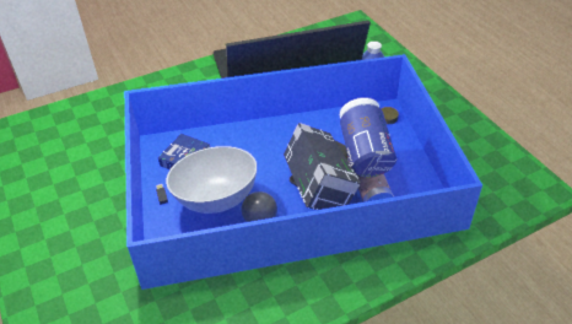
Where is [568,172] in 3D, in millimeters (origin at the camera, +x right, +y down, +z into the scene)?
(1047, 39, 2179)

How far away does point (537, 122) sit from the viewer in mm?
2379

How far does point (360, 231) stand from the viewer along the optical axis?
41.17 inches

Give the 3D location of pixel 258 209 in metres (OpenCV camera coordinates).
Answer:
(-0.049, 0.084, 1.076)

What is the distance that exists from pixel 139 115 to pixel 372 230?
1.815 ft

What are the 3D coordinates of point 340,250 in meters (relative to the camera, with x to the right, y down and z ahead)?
(0.099, 0.160, 1.075)

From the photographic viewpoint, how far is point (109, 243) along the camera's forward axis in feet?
3.63

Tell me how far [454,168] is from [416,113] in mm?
196

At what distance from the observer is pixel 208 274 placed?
3.422 ft

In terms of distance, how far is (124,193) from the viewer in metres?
1.19

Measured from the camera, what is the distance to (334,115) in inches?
52.80

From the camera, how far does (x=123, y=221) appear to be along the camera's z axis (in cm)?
114.2

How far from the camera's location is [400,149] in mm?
1261

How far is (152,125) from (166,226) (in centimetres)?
26.6

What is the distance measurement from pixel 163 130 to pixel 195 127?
0.225ft

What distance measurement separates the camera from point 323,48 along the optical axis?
129.5cm
